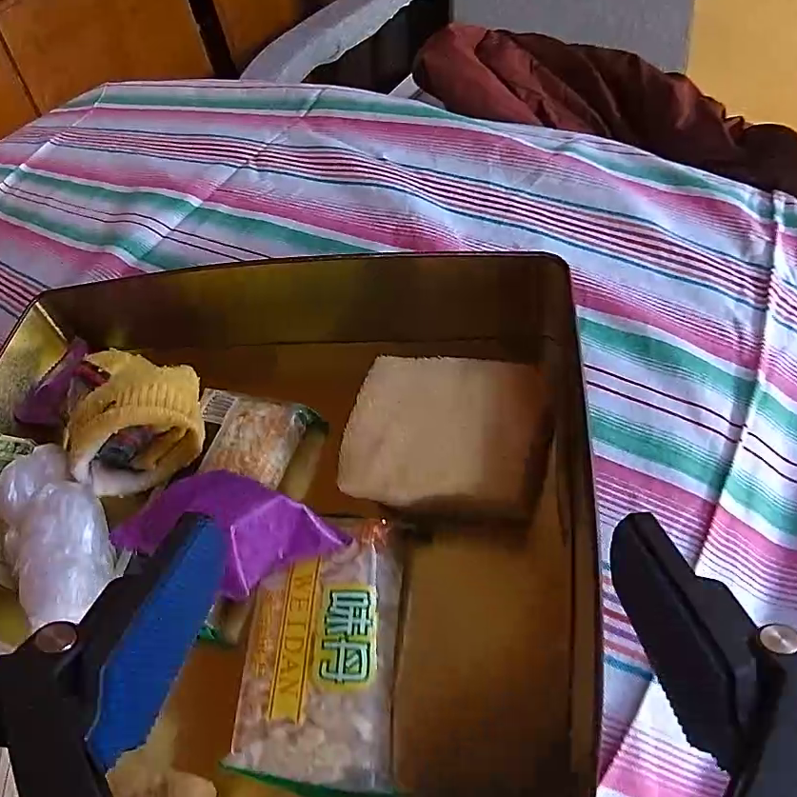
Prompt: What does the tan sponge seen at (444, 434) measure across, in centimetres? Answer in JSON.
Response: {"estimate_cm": 7.2}

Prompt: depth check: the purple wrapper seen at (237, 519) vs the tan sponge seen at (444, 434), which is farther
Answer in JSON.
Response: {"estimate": "tan sponge"}

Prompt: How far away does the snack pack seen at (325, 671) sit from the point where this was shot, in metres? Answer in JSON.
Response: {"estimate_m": 0.161}

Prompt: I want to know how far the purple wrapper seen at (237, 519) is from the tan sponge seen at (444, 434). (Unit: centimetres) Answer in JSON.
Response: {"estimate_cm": 7.7}

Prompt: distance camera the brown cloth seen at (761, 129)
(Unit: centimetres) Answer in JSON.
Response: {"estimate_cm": 32.8}

